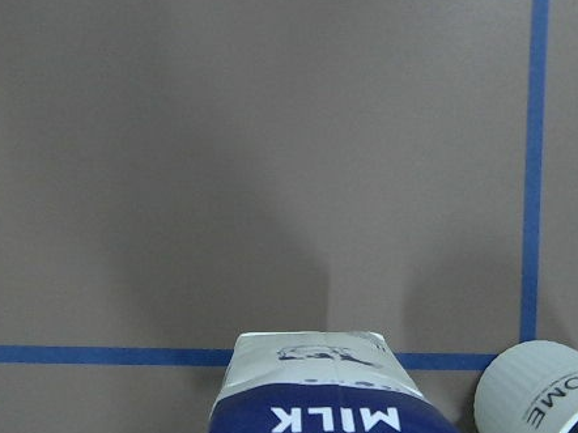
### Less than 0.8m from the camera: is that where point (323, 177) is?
yes

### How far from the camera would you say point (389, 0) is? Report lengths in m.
I'd say 0.351m.

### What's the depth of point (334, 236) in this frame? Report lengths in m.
It's roughly 0.357m from the lens.

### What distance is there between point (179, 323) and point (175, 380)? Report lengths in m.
I'd say 0.033m.

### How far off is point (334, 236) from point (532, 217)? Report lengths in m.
About 0.120m.

